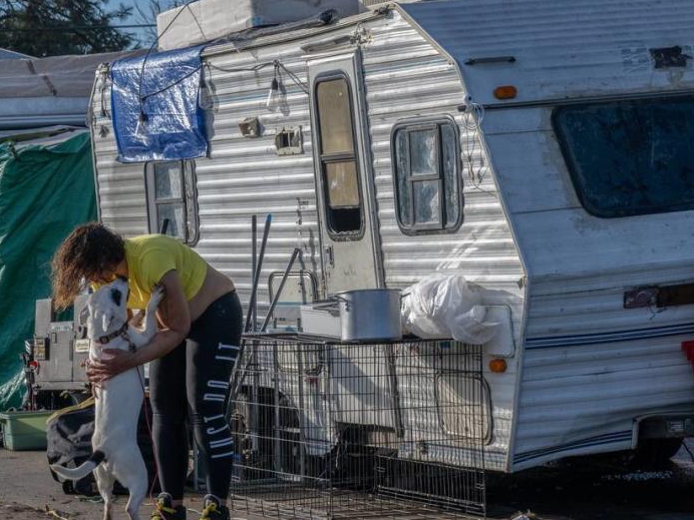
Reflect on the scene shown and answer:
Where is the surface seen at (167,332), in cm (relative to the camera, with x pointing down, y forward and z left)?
(35, 1406, 87)

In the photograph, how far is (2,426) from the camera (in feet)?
74.9

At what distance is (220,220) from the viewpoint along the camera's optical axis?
63.7 feet

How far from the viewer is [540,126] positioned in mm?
14331

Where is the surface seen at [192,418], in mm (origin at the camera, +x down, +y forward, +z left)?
(794, 14544, 776)

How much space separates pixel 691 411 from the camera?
14.2 m

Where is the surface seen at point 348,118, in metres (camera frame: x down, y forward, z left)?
(-0.80, 16.40, -0.01)

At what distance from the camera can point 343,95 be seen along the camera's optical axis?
16.5m

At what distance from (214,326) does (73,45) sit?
5234 centimetres

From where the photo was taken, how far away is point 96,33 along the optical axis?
6620 centimetres

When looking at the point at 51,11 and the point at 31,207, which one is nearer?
the point at 31,207

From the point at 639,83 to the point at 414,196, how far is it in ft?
4.79

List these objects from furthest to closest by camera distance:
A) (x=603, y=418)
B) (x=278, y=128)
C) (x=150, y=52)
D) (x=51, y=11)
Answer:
(x=51, y=11)
(x=150, y=52)
(x=278, y=128)
(x=603, y=418)

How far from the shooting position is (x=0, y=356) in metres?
25.7

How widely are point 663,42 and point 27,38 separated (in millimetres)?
51289

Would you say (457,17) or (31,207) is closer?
(457,17)

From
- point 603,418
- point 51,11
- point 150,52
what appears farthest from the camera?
point 51,11

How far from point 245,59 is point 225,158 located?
3.12 ft

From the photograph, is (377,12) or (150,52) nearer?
(377,12)

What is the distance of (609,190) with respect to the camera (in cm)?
1437

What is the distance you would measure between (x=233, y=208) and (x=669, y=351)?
544 centimetres

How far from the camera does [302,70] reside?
56.4 feet

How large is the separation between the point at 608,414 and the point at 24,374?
36.6 feet
